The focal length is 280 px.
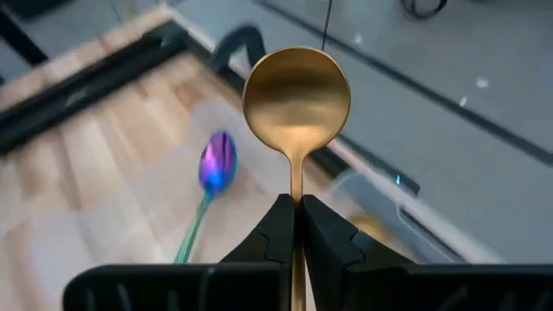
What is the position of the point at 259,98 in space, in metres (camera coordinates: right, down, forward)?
(-0.006, -0.023, 0.108)

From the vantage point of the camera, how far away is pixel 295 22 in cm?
187.5

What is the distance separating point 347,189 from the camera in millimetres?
292

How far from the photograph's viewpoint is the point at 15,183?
358 millimetres

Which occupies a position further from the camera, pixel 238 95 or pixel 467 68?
pixel 467 68

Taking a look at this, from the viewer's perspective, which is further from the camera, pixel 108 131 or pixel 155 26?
pixel 155 26

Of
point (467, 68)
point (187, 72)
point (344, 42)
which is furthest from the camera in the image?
point (344, 42)

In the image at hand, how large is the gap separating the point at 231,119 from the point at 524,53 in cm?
184.1

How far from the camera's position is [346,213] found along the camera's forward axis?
278mm

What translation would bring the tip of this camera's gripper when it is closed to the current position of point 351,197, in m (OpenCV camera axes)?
(0.068, 0.022, 0.178)

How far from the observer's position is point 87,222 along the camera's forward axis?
1.028 feet

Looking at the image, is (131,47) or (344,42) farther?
(344,42)

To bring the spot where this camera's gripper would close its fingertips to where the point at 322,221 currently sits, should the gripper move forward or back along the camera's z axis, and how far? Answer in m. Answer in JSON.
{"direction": "back", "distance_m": 0.028}

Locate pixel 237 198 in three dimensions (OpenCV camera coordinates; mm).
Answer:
(-41, 44, 304)

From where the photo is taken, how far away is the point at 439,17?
1.708 meters

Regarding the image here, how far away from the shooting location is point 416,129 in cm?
131.6

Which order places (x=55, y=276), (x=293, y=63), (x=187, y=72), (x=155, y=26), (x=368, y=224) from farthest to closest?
(x=155, y=26)
(x=187, y=72)
(x=55, y=276)
(x=368, y=224)
(x=293, y=63)

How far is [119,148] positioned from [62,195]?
0.085 m

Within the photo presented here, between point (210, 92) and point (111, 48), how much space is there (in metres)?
0.234

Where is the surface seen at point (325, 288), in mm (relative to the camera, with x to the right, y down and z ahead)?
(14, 36, 77)

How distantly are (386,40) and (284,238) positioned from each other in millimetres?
1879

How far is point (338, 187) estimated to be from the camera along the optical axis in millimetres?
295

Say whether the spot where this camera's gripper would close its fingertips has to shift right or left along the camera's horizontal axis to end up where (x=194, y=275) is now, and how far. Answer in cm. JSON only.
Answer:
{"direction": "left", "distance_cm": 2.0}

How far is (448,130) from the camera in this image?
1.291 metres

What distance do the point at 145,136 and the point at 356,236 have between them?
360 mm

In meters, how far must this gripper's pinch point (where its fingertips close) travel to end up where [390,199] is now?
0.130

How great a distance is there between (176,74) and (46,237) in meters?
0.271
